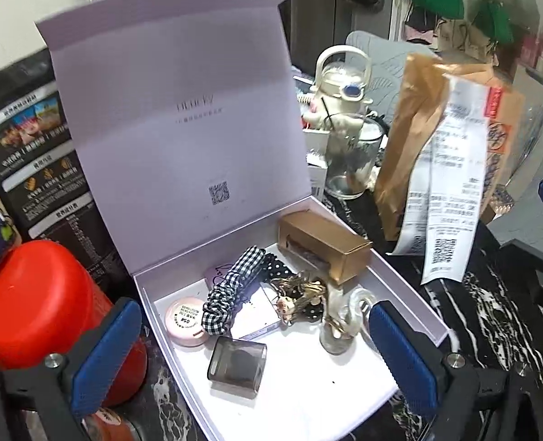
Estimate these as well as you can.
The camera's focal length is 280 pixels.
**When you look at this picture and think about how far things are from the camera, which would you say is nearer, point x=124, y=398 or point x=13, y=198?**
point x=13, y=198

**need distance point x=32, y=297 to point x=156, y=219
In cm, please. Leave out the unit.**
13.5

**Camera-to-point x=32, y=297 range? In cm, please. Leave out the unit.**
11.9

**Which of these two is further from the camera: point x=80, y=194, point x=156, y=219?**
point x=156, y=219

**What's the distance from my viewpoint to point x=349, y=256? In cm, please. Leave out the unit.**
25.5

